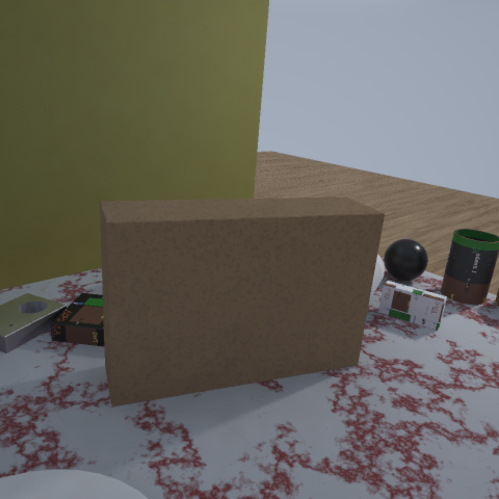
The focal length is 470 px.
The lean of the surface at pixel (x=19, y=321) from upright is 89°.
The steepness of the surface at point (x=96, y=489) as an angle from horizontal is 14°.
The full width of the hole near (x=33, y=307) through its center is 3.1cm.
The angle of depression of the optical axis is 19°.
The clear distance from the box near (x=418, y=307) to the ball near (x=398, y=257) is 9.5cm.
